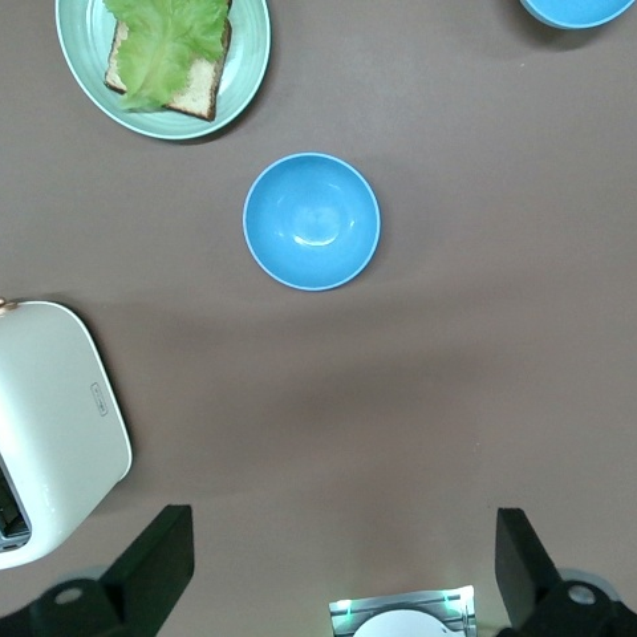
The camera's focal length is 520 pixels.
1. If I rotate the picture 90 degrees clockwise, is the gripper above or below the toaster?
below
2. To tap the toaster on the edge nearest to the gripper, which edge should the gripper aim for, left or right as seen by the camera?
right
